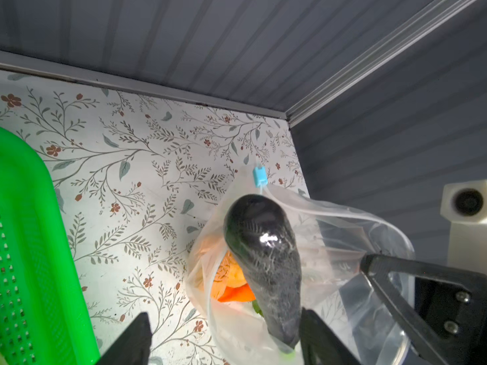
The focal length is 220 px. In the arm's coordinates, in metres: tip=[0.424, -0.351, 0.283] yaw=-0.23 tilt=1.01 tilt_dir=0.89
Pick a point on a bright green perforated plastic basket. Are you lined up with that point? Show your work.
Bright green perforated plastic basket: pixel (10, 159)
Going straight down, the gripper lands at: (108, 306)
Offset right in the image ≈ -0.123 m
Offset up in the image ≈ 0.125 m
Image right, in the arm's axes = (cos(yaw), sin(yaw)) = (cos(-0.23), sin(-0.23)) = (0.974, -0.228)
Image up, in the arm's axes = (-sin(yaw), cos(yaw)) = (0.228, 0.974)
Move = offset right · image right + offset up · image up = -0.123 · (0.974, -0.228) + 0.125 · (0.228, 0.974) = (-0.091, 0.150) m
Target = tip + move = (0.424, -0.351) + (-0.091, 0.150) = (0.333, -0.201) m
Distance to move = √((-0.091)² + 0.150²) = 0.175 m
Lined up (within 0.02 m)? 0.175 ≥ 0.02, so no
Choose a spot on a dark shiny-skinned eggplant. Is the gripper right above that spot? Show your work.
Dark shiny-skinned eggplant: pixel (262, 258)
Going straight down, the gripper lands at: (108, 306)
Offset right in the image ≈ 0.031 m
Offset up in the image ≈ 0.029 m
Image right, in the arm's axes = (cos(yaw), sin(yaw)) = (cos(-0.23), sin(-0.23)) = (0.974, -0.228)
Image up, in the arm's axes = (-sin(yaw), cos(yaw)) = (0.228, 0.974)
Move = offset right · image right + offset up · image up = 0.031 · (0.974, -0.228) + 0.029 · (0.228, 0.974) = (0.037, 0.021) m
Target = tip + move = (0.424, -0.351) + (0.037, 0.021) = (0.461, -0.330) m
Distance to move = √(0.037² + 0.021²) = 0.043 m
Lined up (within 0.02 m)? 0.043 ≥ 0.02, so no
